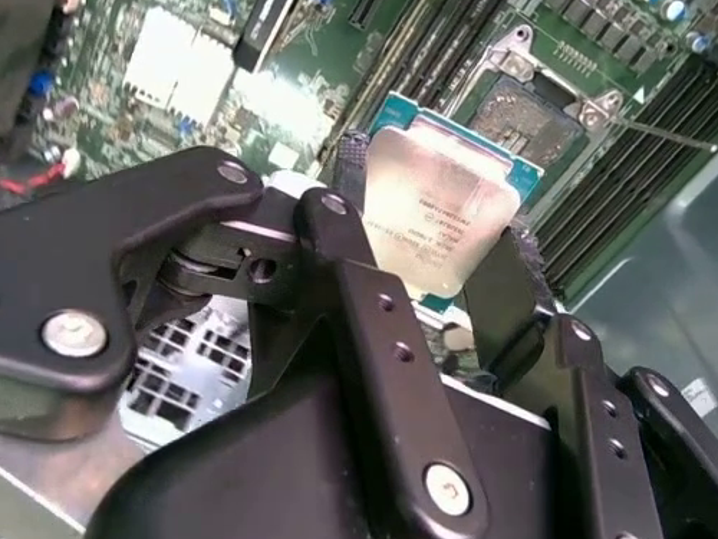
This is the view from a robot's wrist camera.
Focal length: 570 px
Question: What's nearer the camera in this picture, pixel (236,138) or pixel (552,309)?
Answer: pixel (552,309)

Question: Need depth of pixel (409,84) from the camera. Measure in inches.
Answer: 10.7

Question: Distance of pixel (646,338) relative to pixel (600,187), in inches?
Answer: 3.2

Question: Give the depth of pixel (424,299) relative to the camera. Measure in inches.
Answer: 6.5

